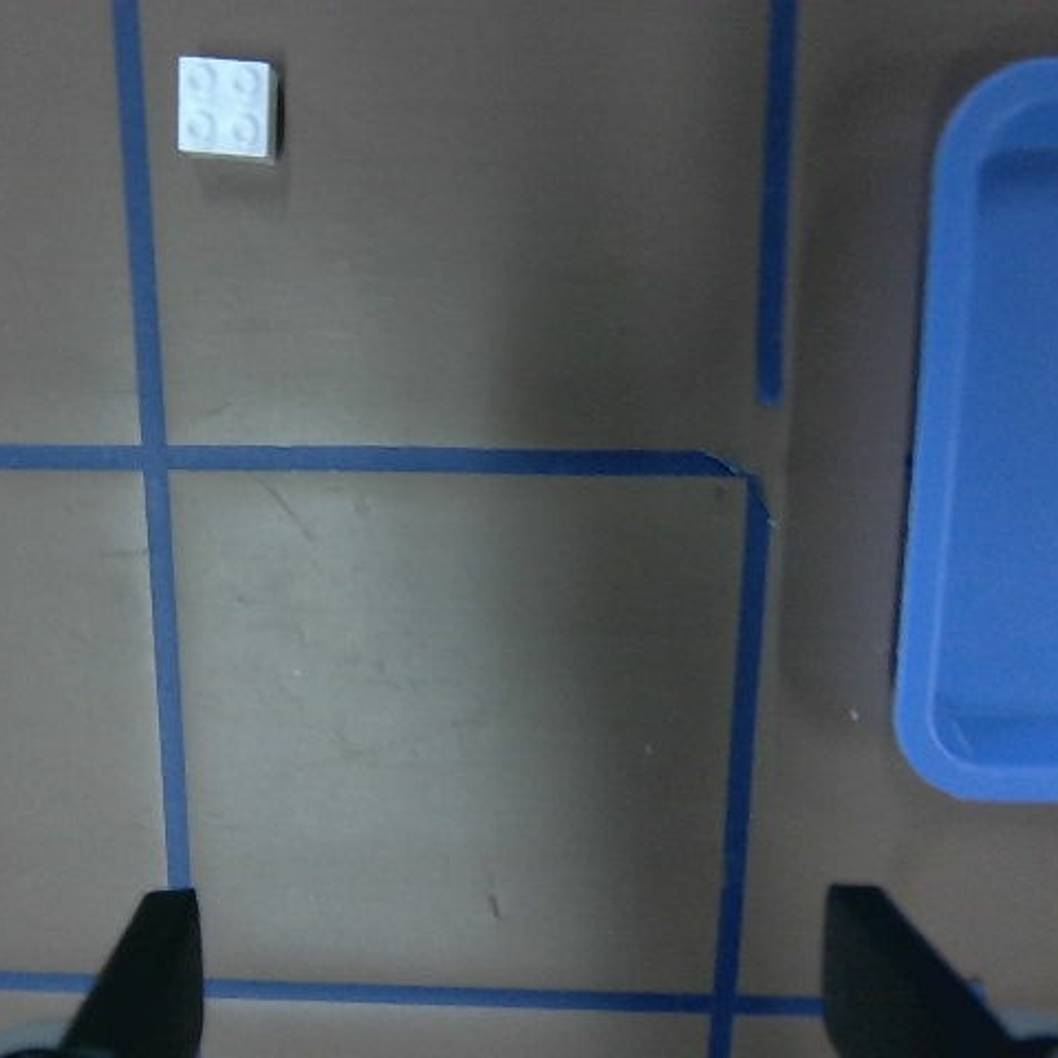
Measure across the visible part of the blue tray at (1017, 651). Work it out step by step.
Physical span ~ 26.7 cm
Opposite edges: (1016, 67), (1016, 799)
Apparent span = 799 - 67 = 732 px
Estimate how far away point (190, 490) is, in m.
0.417
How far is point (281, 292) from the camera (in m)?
0.399
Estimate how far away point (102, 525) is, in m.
0.422
